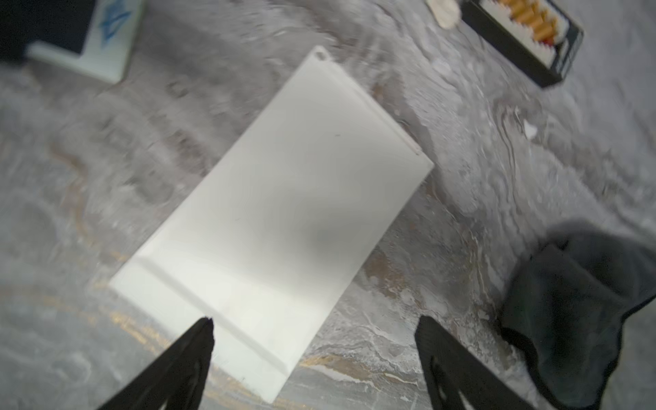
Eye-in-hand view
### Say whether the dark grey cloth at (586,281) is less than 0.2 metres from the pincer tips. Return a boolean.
false

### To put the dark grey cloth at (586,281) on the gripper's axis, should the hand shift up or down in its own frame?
down

